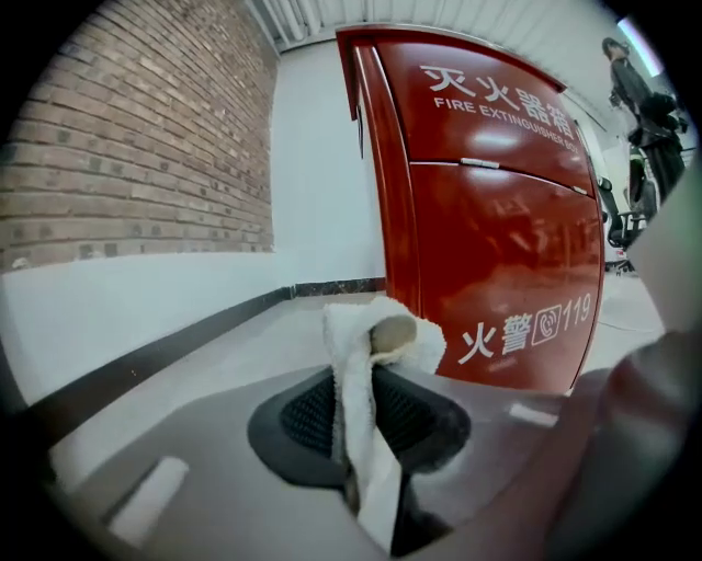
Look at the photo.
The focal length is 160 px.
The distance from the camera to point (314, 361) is 393mm.
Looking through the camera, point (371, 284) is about 1092mm away.
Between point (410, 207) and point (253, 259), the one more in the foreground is point (410, 207).
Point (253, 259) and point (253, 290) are 199mm apart.
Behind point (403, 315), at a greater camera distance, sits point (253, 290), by 718mm.
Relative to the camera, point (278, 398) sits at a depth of 62mm.
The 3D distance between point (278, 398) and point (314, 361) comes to 368mm.
